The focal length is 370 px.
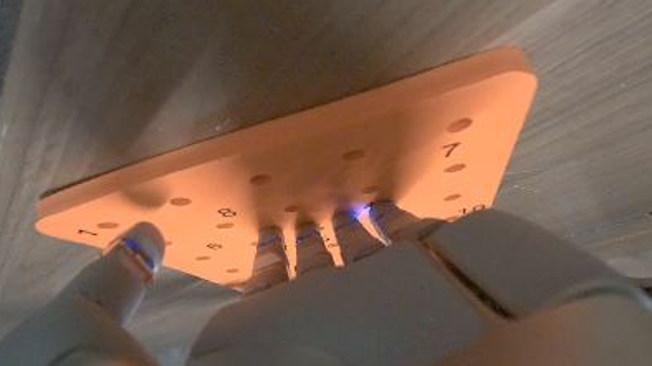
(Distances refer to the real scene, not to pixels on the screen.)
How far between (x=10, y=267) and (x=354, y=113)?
0.623ft

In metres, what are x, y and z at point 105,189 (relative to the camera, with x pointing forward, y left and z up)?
(0.112, 0.070, -0.002)

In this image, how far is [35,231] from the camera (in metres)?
0.144

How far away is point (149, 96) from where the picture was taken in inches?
3.50

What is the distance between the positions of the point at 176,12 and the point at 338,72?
39 millimetres

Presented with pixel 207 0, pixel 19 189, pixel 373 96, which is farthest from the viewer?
pixel 19 189

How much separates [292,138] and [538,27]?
63 mm

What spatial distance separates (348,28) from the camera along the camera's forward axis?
0.262 ft

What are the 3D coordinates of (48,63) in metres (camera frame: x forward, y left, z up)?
(0.077, 0.061, 0.024)

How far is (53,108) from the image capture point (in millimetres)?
88

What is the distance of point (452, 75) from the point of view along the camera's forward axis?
91mm

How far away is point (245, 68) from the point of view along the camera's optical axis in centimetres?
8.6

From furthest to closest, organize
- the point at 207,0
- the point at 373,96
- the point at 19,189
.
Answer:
the point at 19,189
the point at 373,96
the point at 207,0

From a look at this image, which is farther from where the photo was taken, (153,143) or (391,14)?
(153,143)

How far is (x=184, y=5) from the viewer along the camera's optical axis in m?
0.070

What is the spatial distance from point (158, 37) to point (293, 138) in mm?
39

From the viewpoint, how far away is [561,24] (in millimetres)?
87

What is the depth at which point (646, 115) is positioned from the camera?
0.406 ft

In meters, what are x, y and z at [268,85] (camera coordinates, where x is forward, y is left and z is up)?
(0.091, 0.015, 0.023)

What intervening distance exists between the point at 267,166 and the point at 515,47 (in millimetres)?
69

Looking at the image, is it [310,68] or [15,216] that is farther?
[15,216]

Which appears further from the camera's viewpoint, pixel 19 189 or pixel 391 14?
pixel 19 189

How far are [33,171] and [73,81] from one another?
46 mm
